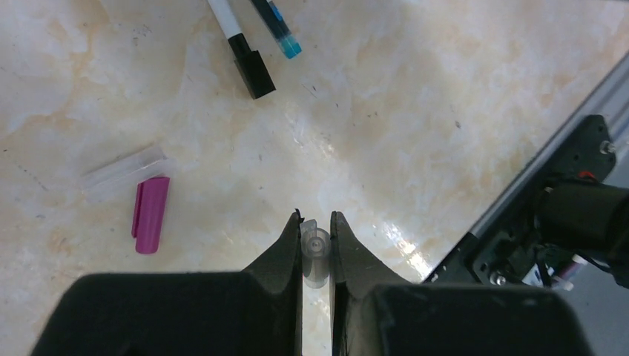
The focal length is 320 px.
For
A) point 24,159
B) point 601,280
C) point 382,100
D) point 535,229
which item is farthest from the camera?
point 601,280

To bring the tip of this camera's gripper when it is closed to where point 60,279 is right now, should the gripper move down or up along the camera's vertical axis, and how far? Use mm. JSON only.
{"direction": "down", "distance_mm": 33}

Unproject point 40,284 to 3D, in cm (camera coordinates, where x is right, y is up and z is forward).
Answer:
(-14.1, -5.4, 16.0)

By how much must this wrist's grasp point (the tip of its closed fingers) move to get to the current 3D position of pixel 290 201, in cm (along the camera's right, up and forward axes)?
(-1.9, 0.4, 5.6)

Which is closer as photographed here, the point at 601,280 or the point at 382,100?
the point at 382,100

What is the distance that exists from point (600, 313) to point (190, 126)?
1.661ft

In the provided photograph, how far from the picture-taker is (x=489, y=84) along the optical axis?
0.25m

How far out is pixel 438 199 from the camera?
10.06 inches

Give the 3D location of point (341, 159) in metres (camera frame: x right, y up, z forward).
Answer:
(0.014, 0.013, 0.213)

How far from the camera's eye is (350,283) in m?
0.07

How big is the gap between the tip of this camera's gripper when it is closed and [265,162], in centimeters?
6.2

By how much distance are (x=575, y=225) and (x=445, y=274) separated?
10.9 cm

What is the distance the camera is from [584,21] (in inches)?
11.14

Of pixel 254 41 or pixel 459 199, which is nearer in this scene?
pixel 254 41

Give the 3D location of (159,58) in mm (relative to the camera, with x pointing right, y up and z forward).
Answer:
(-81, 60, 161)

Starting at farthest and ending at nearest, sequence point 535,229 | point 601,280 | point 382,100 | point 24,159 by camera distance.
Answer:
1. point 601,280
2. point 535,229
3. point 382,100
4. point 24,159

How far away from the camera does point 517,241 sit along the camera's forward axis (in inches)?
11.33

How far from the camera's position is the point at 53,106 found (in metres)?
0.15

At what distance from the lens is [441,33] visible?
22.5 cm

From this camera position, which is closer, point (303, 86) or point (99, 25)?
point (99, 25)

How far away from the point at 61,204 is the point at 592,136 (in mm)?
420

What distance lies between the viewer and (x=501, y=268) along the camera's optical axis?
0.29m

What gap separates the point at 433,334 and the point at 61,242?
7.56 inches

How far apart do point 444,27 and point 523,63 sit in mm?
90

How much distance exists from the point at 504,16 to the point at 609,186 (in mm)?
162

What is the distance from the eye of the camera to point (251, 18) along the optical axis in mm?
174

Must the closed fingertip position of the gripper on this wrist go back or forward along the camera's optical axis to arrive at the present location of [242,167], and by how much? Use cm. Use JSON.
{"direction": "forward", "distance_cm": 4.0}
